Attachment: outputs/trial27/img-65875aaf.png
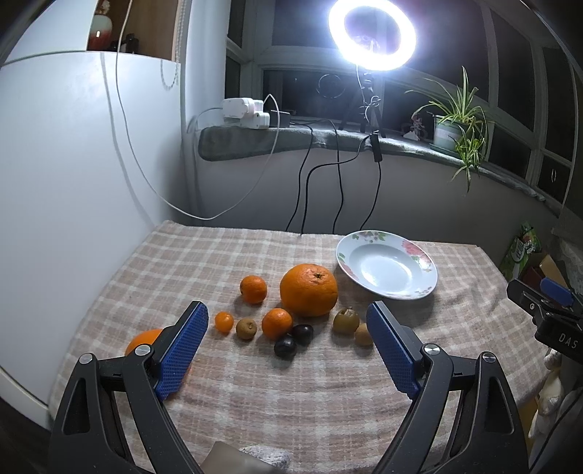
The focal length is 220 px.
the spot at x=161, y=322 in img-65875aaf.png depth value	250 millimetres.
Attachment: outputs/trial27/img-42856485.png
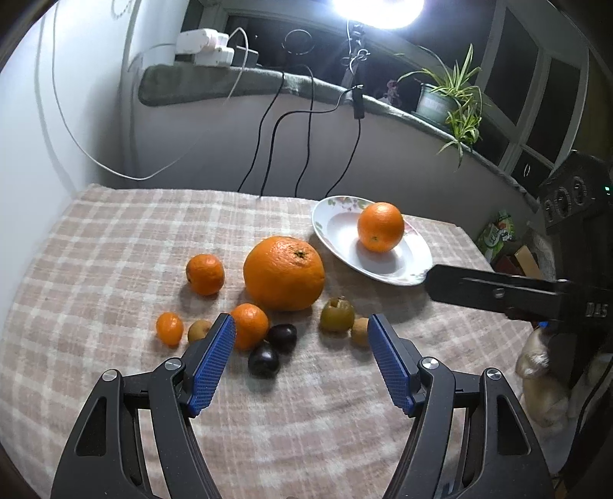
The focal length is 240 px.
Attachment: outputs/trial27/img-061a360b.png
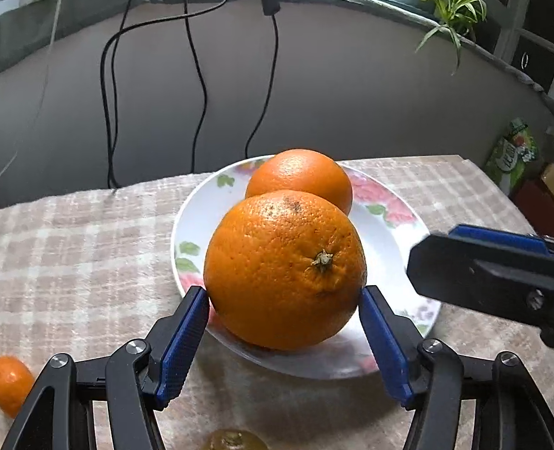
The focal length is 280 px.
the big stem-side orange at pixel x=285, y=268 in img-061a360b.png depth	100 millimetres.
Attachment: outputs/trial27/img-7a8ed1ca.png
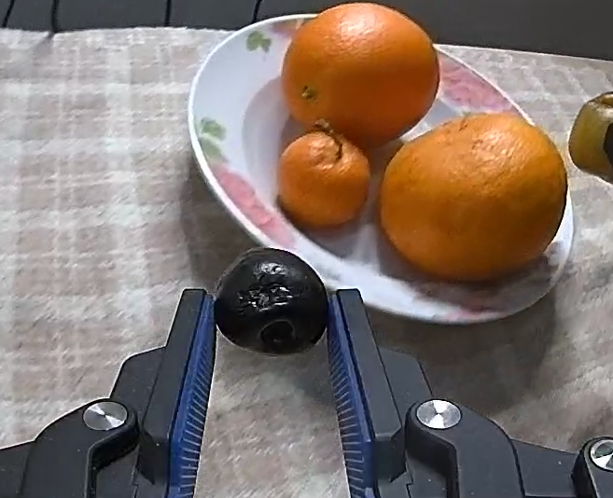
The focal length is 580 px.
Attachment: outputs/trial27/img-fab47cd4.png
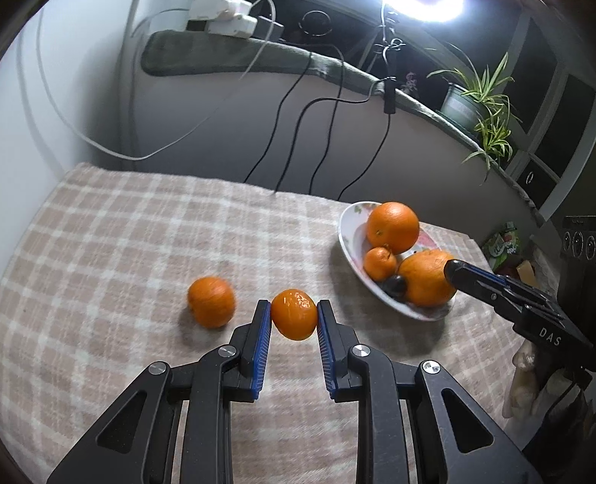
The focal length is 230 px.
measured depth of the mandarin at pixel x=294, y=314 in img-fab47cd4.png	112 millimetres.
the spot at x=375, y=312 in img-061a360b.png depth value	95 millimetres.
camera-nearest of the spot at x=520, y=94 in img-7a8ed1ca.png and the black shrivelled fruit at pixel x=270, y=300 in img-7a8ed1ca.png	The black shrivelled fruit at pixel x=270, y=300 in img-7a8ed1ca.png.
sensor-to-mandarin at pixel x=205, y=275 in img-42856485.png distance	195 millimetres.
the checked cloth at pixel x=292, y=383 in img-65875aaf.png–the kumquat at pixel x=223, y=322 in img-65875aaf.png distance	107 millimetres.
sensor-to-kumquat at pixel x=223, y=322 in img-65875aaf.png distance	247 millimetres.
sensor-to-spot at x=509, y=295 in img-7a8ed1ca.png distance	210 millimetres.
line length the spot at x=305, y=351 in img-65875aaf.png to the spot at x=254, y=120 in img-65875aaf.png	477 millimetres.
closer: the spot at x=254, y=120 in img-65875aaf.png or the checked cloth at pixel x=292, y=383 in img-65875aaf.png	The checked cloth at pixel x=292, y=383 in img-65875aaf.png.
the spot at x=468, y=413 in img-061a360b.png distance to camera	121 millimetres.
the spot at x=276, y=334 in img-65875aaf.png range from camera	237 millimetres.
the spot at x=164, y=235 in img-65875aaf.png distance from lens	422 millimetres.
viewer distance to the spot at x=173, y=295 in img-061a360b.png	169 millimetres.
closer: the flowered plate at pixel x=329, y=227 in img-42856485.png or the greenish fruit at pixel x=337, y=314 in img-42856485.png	The greenish fruit.
